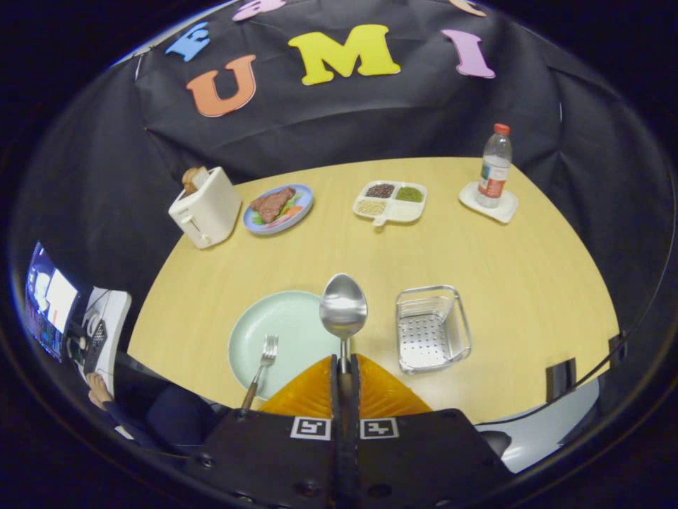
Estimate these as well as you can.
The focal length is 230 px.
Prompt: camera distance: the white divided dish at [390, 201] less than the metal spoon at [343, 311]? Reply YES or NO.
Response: NO

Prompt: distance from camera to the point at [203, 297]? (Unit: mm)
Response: 437 mm or so.

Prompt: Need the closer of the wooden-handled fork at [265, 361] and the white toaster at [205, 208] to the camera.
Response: The wooden-handled fork is closer.

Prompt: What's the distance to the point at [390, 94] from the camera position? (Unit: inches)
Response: Around 22.8 in.

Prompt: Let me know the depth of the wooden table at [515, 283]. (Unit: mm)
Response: It's roughly 302 mm from the lens.

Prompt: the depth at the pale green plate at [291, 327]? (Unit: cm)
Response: Roughly 34.0 cm from the viewpoint.

